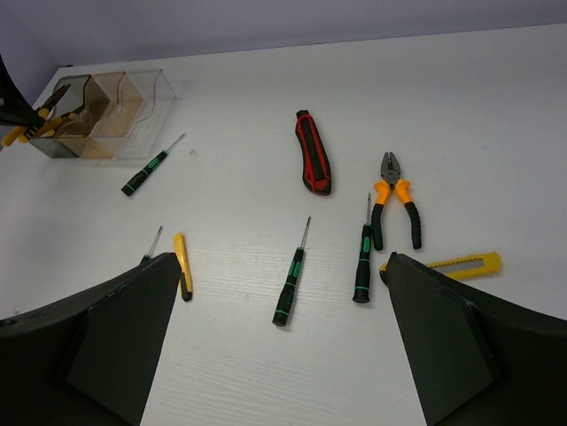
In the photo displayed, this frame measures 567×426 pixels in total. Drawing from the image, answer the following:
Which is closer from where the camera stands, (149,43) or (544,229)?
(544,229)

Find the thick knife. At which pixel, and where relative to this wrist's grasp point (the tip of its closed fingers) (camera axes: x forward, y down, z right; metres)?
(312, 162), offset (0.336, -0.088, 0.044)

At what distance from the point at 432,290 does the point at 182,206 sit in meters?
0.471

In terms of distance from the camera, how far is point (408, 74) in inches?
21.50

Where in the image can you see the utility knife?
(455,264)

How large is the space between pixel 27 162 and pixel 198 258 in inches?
18.63

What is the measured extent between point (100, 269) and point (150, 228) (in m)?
0.092

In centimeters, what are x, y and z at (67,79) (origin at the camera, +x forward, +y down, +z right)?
(68.1, -26.1, -42.0)

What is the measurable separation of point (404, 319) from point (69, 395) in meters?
0.104

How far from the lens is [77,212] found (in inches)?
22.92

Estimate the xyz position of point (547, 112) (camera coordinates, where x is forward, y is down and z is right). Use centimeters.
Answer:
(45.1, -13.0, 35.0)

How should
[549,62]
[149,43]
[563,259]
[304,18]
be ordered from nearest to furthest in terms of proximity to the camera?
[563,259], [549,62], [304,18], [149,43]

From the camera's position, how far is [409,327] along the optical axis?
0.396ft

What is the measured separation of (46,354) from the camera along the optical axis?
0.224ft

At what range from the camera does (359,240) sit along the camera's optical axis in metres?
0.430

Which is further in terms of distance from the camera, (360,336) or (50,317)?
(360,336)

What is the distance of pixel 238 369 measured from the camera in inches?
15.37

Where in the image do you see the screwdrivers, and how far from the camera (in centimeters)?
(289, 284), 41.3 centimeters

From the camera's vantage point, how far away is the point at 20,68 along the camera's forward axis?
0.791 metres

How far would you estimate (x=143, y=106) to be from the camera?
26.85 inches

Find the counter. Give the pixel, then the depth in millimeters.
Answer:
(267, 373), 381 millimeters
